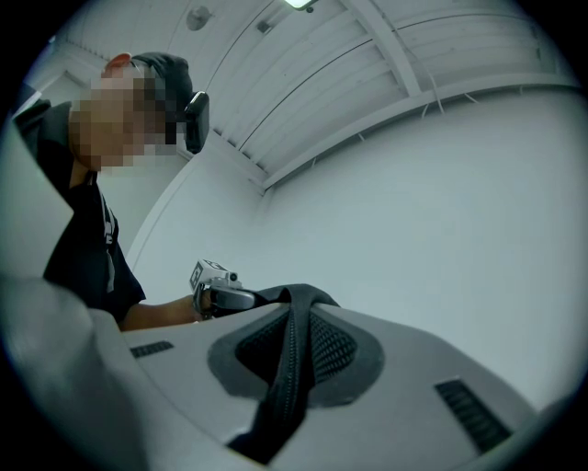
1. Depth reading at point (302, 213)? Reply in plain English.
The depth of point (302, 213) is 1.12 m.
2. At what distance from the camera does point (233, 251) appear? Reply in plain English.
In this image, the depth of point (233, 251) is roughly 1.41 m.
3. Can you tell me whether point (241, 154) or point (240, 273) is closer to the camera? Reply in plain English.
Of point (240, 273) and point (241, 154), the one nearer the lens is point (240, 273).
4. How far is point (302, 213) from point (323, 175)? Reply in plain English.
The estimated distance from point (323, 175) to point (302, 213) is 0.43 m.
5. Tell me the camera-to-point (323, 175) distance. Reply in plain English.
The camera is separated from point (323, 175) by 1.21 m.
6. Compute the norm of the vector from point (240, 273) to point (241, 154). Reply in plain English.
The segment joining point (240, 273) and point (241, 154) has a length of 1.42 m.
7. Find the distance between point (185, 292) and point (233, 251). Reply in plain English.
The distance of point (185, 292) from point (233, 251) is about 0.63 m.
